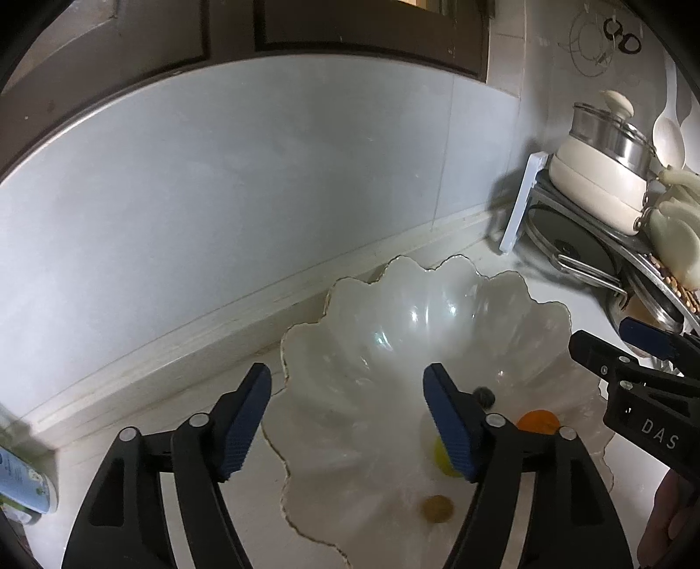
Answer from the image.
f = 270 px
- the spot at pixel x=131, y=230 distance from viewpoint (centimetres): 13.1
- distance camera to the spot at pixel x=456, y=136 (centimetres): 24.8
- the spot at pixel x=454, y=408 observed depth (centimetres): 7.9
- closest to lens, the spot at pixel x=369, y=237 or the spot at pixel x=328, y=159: spot at pixel x=328, y=159
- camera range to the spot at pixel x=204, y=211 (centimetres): 15.9
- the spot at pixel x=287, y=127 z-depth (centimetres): 15.5
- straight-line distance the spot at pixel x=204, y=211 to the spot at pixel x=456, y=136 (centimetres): 26.8
